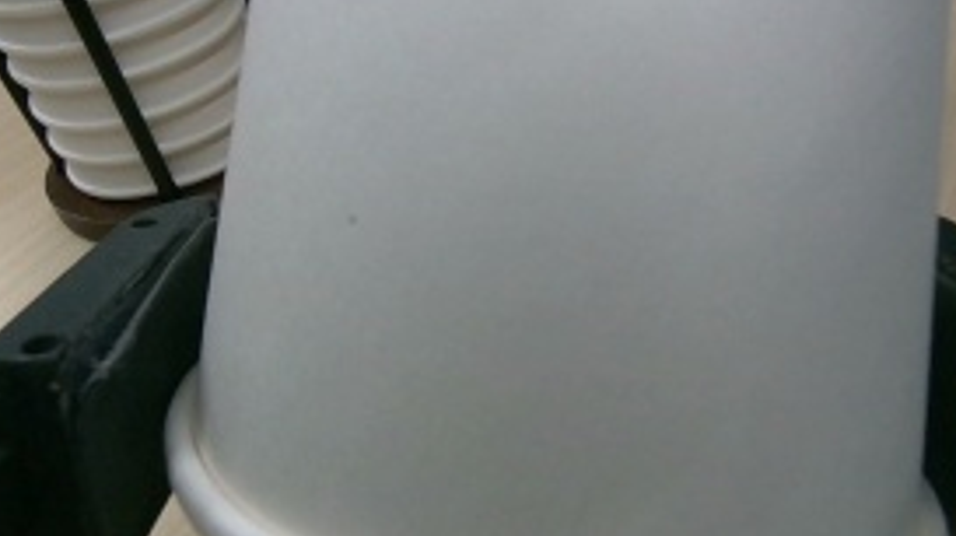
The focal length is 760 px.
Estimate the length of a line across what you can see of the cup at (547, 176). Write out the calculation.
Real size: about 6.3 cm
Edge pixels: (228, 169), (935, 185)
Apparent size = sqrt((935 - 228)^2 + (185 - 169)^2) = 707 px
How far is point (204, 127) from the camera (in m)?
0.27
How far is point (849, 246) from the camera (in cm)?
5.9
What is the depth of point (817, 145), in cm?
5.7
